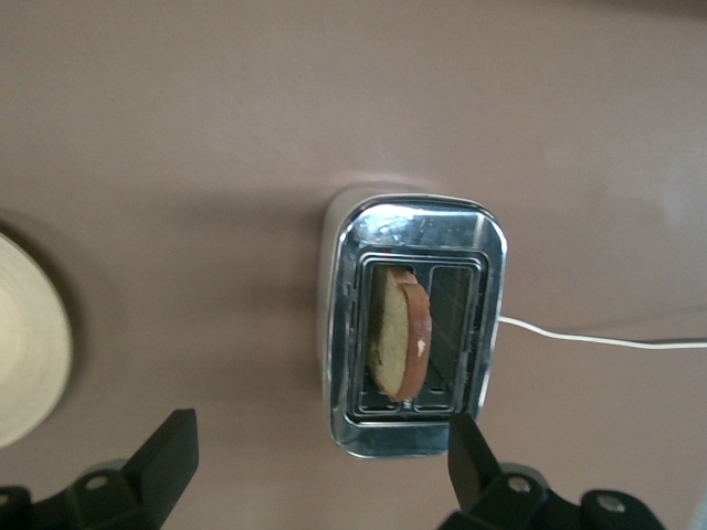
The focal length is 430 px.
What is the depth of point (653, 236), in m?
0.593
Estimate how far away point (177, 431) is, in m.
0.132
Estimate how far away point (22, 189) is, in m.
0.477
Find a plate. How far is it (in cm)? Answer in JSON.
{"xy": [35, 331], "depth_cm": 49.2}
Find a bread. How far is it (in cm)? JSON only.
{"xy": [401, 320], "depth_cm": 33.9}
